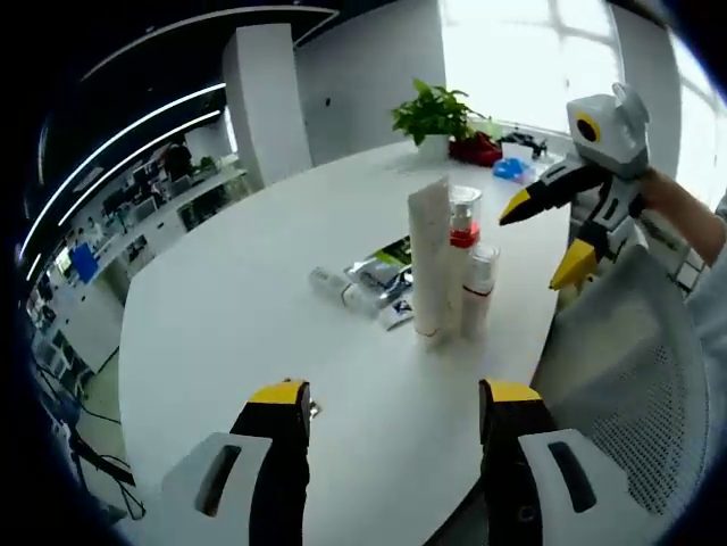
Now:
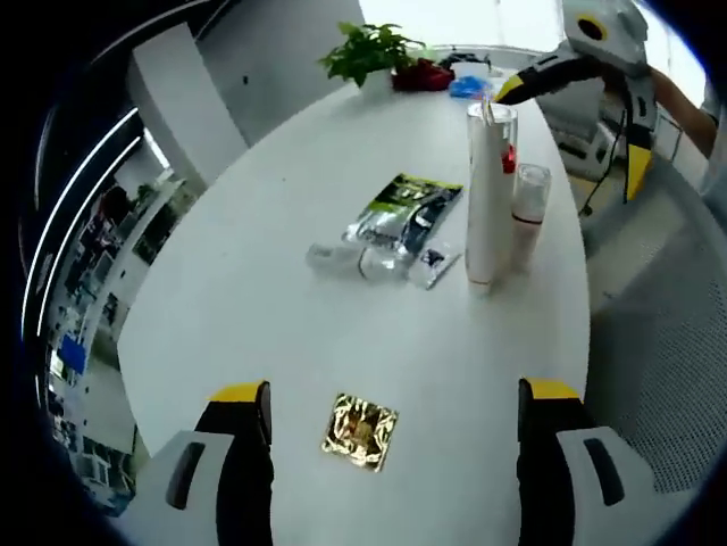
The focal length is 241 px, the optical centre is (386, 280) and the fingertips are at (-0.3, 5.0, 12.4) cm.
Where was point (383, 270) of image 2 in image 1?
[359, 303]
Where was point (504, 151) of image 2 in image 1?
[464, 228]
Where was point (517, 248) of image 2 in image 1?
[465, 314]
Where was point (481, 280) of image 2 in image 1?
[422, 332]
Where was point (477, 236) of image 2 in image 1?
[417, 293]
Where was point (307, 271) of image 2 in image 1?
[306, 288]
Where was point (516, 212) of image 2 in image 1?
[464, 282]
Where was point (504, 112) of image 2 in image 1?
[471, 194]
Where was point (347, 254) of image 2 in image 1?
[338, 282]
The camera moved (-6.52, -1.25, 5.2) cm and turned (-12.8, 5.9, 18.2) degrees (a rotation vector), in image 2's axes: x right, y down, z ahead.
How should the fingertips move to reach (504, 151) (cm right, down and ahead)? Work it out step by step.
In image 1: (464, 228)
Lens distortion: too large to triangulate
Depth ≈ 14.9 cm
Right of the camera ≈ 9.0 cm
Down from the camera ≈ -9.8 cm
Offset = (right, down, depth) - fingertips = (9.0, -9.8, 14.9) - (-0.3, 5.0, 12.4) = (9.3, -14.8, 2.5) cm
Would closing now pinch that exact spot? no
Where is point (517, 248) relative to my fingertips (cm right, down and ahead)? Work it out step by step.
In image 1: (465, 314)
Lens distortion: too large to triangulate
Depth ≈ 20.3 cm
Right of the camera ≈ 12.3 cm
Down from the camera ≈ -3.0 cm
Offset = (right, down, depth) - fingertips = (12.3, -3.0, 20.3) - (-0.3, 5.0, 12.4) = (12.6, -8.0, 7.9) cm
Would closing now pinch that exact spot? no
